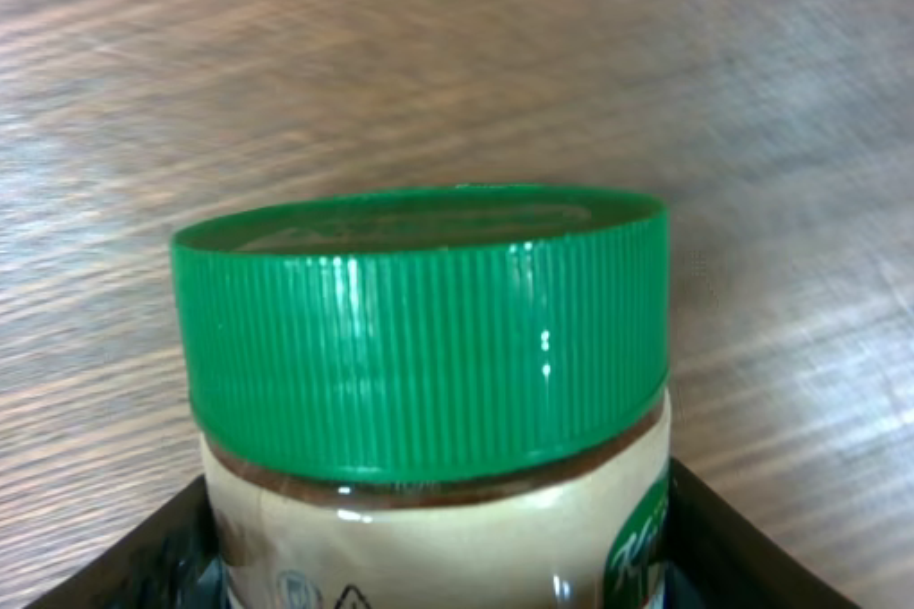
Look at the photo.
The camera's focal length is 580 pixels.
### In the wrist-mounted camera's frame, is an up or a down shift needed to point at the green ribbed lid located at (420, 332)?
up

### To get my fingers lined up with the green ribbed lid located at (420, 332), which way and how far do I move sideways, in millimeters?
left: 2 mm

